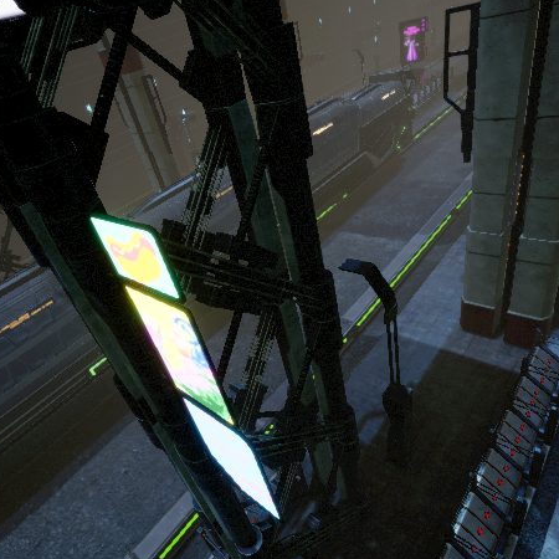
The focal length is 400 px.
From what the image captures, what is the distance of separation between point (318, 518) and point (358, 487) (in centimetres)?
144

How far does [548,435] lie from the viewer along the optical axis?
9710mm

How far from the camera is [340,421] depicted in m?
7.11

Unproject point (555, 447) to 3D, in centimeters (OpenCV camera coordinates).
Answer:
(635, 392, 984)

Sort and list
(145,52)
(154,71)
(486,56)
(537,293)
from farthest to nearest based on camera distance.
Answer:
1. (154,71)
2. (537,293)
3. (486,56)
4. (145,52)

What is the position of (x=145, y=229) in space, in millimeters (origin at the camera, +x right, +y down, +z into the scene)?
(-727, -271, 2093)

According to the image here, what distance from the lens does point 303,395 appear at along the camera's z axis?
24.5 ft

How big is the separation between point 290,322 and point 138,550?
7878 mm

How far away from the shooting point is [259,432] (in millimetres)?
5492

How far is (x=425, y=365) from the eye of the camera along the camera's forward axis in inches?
491

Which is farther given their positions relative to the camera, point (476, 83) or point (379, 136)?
point (379, 136)

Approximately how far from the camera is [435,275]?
16.0 metres

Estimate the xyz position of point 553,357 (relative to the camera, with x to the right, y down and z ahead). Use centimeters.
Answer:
(720, 207, 1128)

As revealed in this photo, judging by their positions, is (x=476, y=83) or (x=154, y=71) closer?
(x=476, y=83)

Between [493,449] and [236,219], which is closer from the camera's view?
[493,449]

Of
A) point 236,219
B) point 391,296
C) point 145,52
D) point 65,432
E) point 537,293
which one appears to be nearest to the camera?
point 145,52

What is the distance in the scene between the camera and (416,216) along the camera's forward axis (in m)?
22.1

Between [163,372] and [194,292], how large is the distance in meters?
1.58

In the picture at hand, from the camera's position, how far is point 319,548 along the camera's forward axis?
7662 millimetres

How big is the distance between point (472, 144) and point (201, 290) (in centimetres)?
889

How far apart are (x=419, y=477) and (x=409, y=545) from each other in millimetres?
1567

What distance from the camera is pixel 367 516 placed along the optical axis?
901 centimetres

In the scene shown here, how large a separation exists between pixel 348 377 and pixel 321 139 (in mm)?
12974
